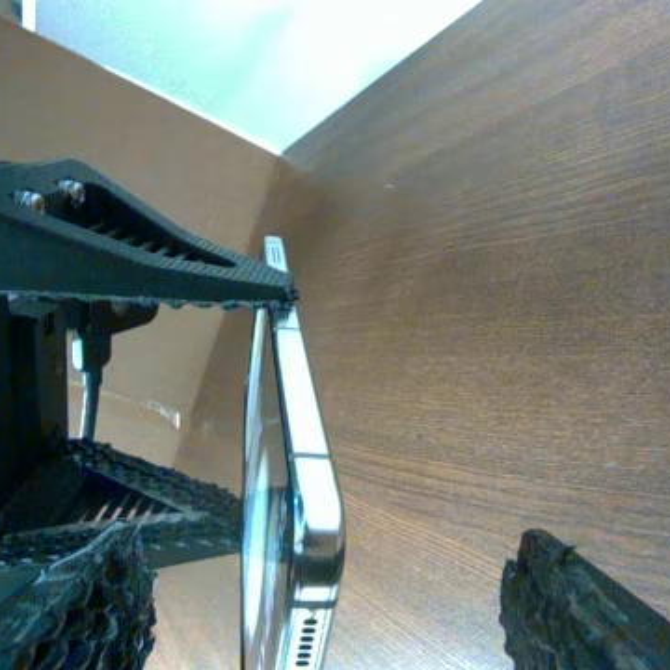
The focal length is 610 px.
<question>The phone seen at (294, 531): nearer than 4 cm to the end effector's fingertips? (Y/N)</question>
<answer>Y</answer>
